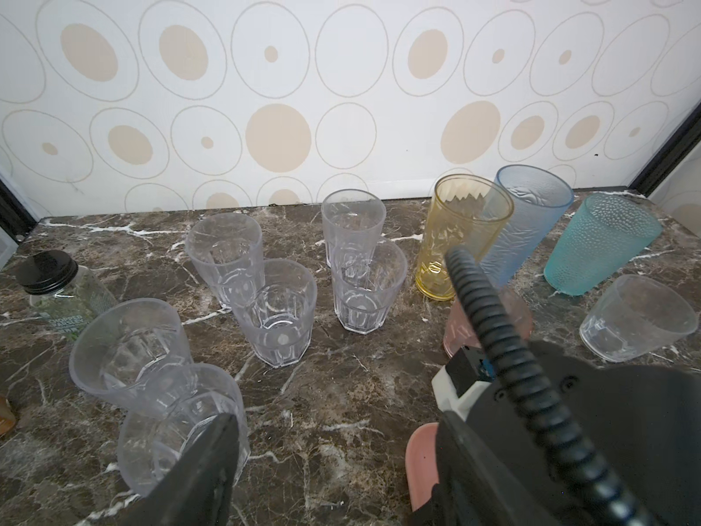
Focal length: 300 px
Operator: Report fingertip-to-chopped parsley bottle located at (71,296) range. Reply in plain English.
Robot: Close to 32.4 centimeters.
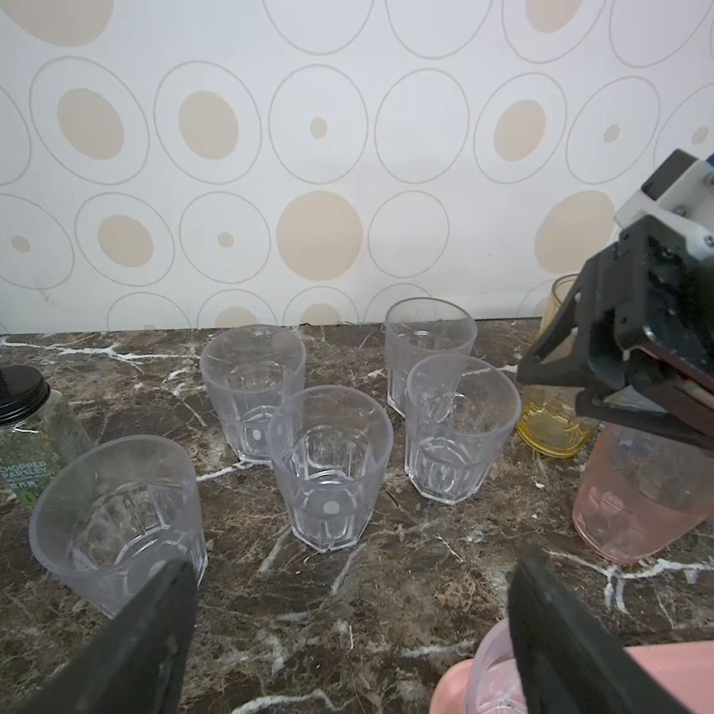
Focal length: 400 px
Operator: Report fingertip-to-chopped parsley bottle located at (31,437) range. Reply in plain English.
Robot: Close to 27.7 centimeters.
